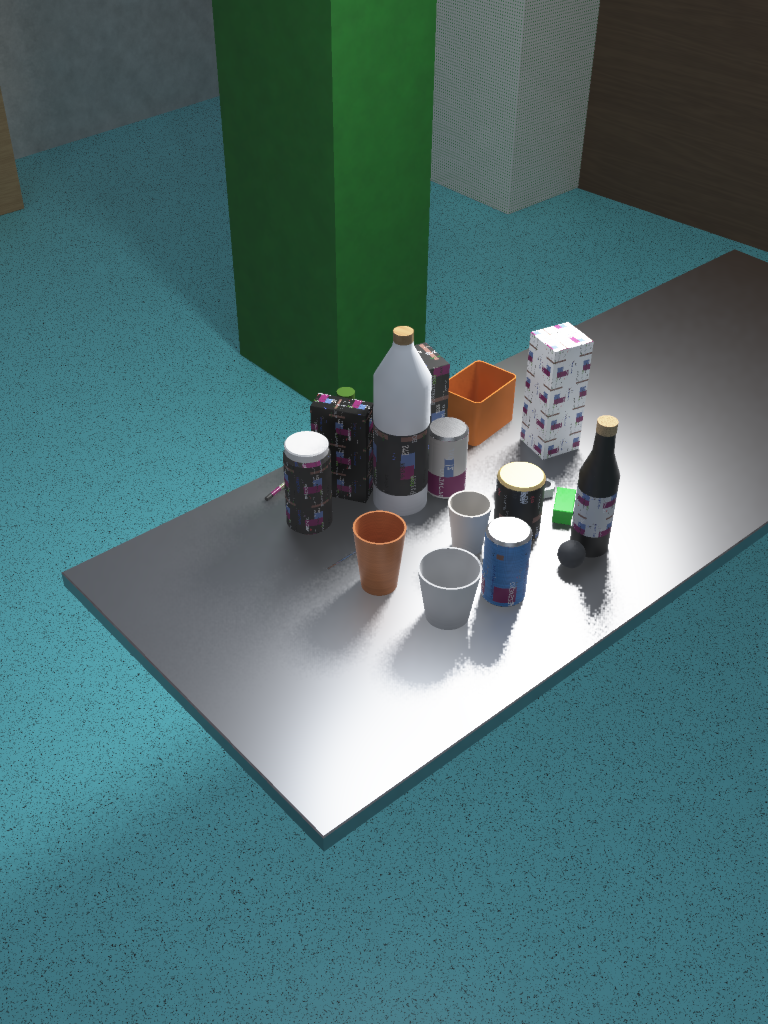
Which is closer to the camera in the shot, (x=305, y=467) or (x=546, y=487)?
(x=305, y=467)

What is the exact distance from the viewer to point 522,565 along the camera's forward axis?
1618 mm

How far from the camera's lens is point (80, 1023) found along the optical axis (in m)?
1.926

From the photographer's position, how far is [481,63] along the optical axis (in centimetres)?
429.6

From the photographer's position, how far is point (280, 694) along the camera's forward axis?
60.13 inches

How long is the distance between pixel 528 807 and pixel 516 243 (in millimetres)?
2599

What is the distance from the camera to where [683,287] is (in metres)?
2.457

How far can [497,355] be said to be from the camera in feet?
12.024

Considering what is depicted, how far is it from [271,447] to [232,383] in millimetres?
371

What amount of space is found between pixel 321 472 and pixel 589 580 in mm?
433

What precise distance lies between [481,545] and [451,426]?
20.2 centimetres

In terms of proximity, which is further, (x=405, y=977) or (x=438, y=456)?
(x=405, y=977)

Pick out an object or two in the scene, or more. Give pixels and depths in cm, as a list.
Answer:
- cup (379, 556): 162.2 cm
- bottle (401, 427): 172.4 cm

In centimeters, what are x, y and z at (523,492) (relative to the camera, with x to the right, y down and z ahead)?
(20.9, -2.9, 171.0)

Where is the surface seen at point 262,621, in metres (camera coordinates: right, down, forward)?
(-0.174, 0.157, 1.637)

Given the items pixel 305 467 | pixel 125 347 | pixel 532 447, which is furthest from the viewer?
pixel 125 347

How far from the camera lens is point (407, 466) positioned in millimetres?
1771

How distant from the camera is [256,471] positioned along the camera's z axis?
3162mm
